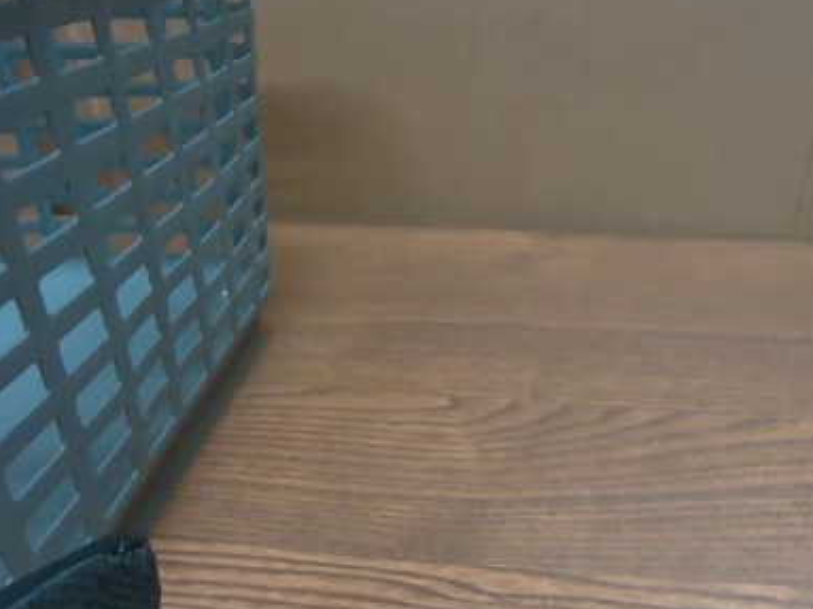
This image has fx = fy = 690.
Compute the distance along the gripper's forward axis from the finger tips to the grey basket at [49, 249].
The grey basket at [49, 249] is 13.4 cm ahead.
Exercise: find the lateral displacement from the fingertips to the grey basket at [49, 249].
My estimate is 14.5 cm left.
